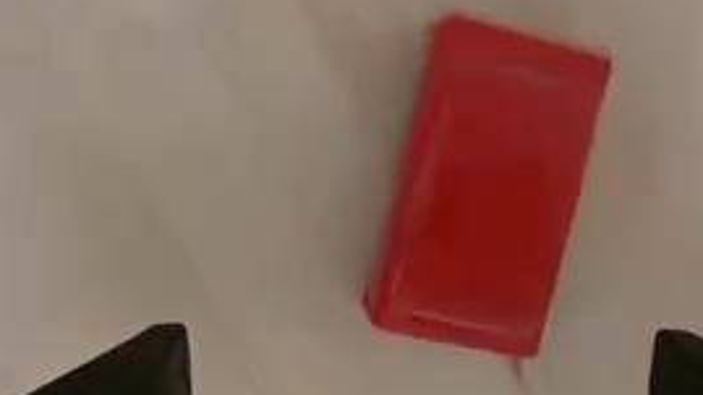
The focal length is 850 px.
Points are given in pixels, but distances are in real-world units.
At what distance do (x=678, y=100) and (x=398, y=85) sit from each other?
6.2 cm

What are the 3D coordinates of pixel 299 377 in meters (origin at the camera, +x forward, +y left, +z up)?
(0.183, 0.011, -0.039)

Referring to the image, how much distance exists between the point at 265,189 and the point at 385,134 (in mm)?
28

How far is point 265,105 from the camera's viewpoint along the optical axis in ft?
0.58

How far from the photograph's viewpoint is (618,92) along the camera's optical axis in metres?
0.18

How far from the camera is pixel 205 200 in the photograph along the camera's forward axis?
0.583ft

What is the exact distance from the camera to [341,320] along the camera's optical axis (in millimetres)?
182

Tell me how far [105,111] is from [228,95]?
1.00 inches

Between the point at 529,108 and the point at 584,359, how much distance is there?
0.06m

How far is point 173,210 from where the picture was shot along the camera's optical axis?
17.7cm

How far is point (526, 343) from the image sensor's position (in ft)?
0.58

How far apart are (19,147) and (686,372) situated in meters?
0.14

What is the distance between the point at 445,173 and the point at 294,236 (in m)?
0.04

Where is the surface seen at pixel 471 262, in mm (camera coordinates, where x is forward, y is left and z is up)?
(172, -24, -13)

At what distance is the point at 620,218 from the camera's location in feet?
0.61

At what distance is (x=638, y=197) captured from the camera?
0.19 metres

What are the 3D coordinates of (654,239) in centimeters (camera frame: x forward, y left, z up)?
(18.8, -6.7, -0.9)

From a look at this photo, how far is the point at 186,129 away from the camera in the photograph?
17.6cm
